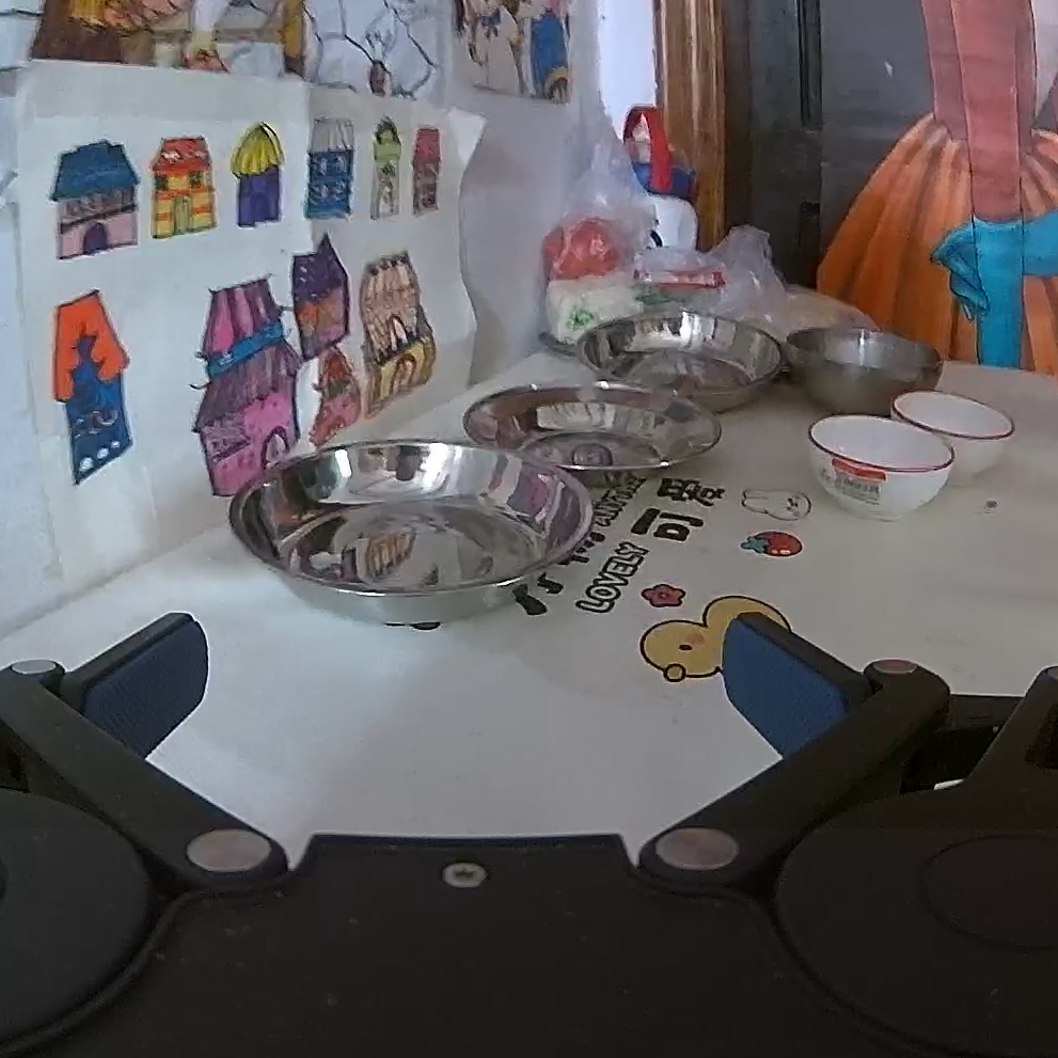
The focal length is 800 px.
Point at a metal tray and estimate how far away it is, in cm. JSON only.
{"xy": [606, 431], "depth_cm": 53.4}
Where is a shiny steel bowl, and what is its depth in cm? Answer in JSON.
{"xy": [405, 529], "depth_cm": 38.7}
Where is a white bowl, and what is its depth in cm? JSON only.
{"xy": [873, 475], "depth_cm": 38.2}
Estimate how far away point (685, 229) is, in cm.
77.1
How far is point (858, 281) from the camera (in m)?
0.978
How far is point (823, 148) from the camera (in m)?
0.941
